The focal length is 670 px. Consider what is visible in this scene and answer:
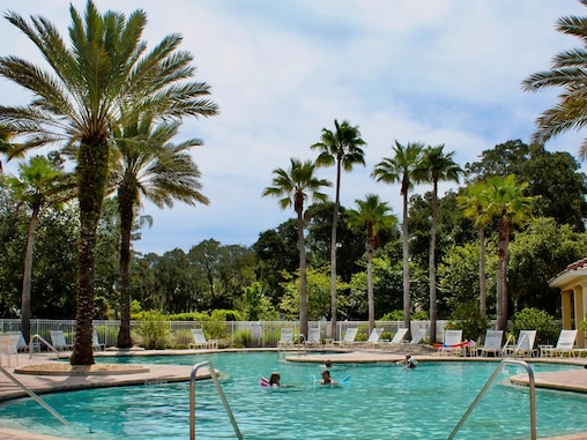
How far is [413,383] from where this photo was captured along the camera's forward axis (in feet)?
57.5

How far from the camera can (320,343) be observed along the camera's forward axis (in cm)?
3100

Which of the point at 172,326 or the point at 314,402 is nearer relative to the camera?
the point at 314,402

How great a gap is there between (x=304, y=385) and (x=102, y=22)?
10.9 meters

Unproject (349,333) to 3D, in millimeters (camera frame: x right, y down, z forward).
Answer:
(2699, 5450, 31903)

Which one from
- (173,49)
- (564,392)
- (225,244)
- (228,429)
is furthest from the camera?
(225,244)

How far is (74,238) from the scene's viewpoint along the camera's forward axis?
1586 inches

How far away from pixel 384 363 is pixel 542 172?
2915 centimetres

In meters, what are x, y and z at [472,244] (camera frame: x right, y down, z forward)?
(12.08, 1.64, 44.71)

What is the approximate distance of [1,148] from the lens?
103ft

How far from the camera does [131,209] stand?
28.4 metres

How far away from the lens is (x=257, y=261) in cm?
6378

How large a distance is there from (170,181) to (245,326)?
27.4 feet

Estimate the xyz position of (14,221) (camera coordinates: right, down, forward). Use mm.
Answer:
(-17109, 77, 41308)

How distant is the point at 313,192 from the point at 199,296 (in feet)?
124

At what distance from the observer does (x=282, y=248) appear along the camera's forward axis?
61.0m

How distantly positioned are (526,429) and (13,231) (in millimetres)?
37185

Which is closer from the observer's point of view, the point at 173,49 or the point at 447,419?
the point at 447,419

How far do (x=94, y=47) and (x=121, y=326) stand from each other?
15999 millimetres

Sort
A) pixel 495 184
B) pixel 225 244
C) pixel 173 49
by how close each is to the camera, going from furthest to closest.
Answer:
pixel 225 244, pixel 495 184, pixel 173 49

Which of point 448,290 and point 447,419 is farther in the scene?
point 448,290

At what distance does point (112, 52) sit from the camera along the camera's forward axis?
17.9 m

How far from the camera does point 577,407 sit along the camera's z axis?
12120mm
